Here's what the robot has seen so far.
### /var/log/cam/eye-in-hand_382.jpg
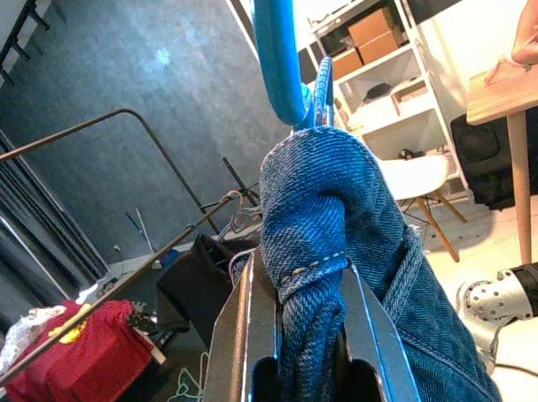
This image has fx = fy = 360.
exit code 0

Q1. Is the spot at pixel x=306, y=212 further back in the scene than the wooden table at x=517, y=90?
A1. No

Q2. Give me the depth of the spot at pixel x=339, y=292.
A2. Around 2.9 in

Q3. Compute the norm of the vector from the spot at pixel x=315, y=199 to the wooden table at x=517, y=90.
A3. Around 49.5 in

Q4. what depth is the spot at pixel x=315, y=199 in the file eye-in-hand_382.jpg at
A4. Around 3.2 in

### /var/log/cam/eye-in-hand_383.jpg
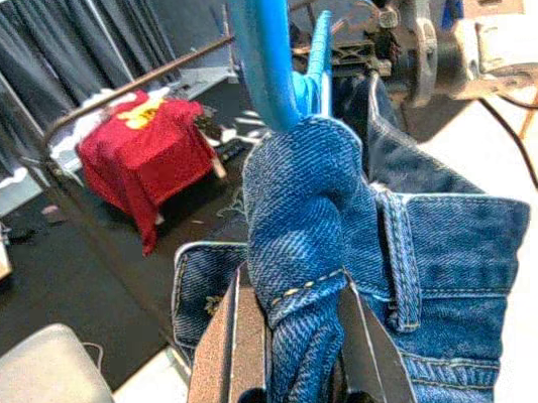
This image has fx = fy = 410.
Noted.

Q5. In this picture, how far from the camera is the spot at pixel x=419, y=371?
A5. Around 4.6 in

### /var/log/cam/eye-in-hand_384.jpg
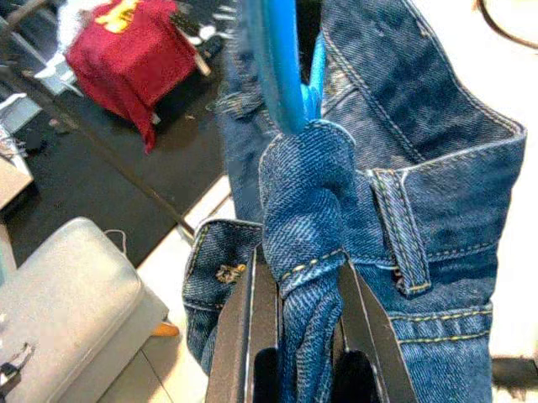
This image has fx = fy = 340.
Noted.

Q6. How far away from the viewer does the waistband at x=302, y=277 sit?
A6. Around 3.0 in

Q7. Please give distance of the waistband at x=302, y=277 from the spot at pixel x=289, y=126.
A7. Around 1.4 in

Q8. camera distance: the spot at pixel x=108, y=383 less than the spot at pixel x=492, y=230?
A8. No

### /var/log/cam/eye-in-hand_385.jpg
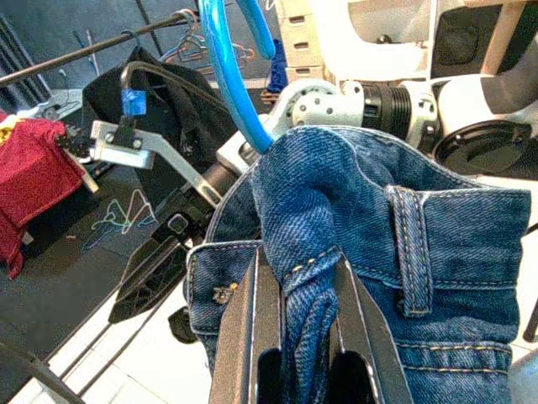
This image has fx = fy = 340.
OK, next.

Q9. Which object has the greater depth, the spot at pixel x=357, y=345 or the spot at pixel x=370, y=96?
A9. The spot at pixel x=370, y=96

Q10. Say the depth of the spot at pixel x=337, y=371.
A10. Around 2.7 in

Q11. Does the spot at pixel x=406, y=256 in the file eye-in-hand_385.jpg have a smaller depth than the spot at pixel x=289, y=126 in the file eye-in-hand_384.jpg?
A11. No

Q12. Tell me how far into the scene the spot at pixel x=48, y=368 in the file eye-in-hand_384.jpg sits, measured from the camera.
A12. Around 32.4 in

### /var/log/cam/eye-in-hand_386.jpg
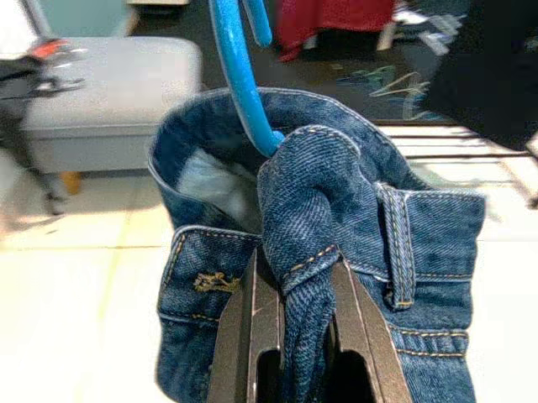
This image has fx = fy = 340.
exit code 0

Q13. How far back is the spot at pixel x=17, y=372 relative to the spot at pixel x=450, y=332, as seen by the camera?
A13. Around 25.0 in

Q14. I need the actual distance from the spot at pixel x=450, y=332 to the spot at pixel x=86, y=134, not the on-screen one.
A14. Around 38.7 in

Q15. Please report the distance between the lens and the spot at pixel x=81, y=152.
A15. Around 37.5 in

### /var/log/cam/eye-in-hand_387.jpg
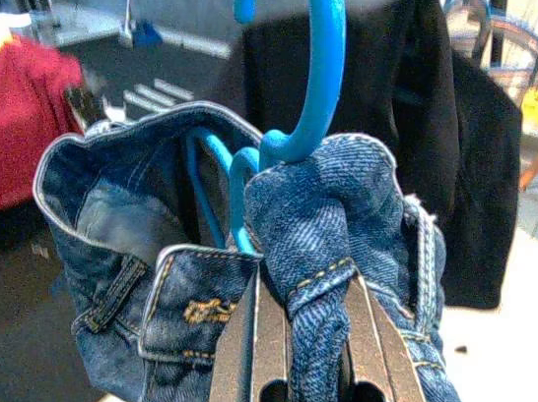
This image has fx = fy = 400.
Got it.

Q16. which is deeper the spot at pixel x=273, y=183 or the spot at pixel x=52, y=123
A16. The spot at pixel x=52, y=123

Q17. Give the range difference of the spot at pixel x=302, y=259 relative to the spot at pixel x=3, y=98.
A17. Around -39.4 in

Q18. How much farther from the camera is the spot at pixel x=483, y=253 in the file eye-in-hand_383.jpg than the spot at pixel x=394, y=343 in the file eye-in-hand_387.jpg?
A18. 2.3 in

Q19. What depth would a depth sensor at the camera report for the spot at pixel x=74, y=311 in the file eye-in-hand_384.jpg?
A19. Around 35.2 in

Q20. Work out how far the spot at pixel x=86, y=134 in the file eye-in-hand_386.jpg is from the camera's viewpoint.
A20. Around 35.6 in

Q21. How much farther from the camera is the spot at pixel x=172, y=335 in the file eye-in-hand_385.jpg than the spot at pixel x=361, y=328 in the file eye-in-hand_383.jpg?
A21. 41.6 in

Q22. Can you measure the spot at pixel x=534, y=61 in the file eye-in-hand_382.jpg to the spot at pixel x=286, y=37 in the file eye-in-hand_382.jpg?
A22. Around 54.9 in

